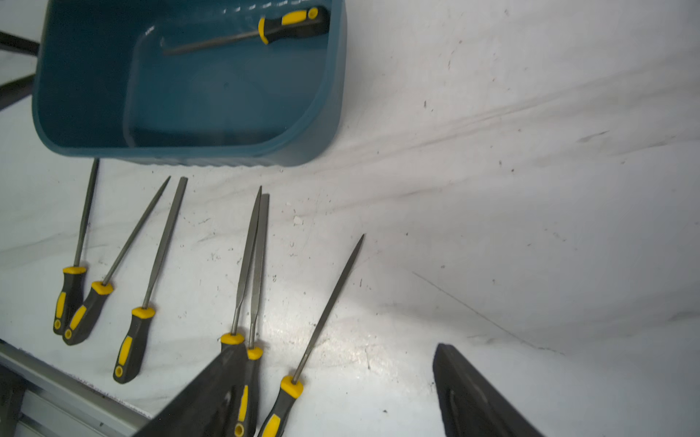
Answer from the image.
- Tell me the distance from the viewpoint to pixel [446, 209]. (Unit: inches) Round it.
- About 7 inches.
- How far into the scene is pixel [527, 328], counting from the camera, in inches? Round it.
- 6 inches from the camera.
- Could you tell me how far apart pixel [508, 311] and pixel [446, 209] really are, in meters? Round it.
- It comes to 0.07 meters.
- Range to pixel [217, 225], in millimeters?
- About 217 millimeters from the camera.
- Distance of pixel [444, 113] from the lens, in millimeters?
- Estimated at 180 millimeters.
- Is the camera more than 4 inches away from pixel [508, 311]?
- yes
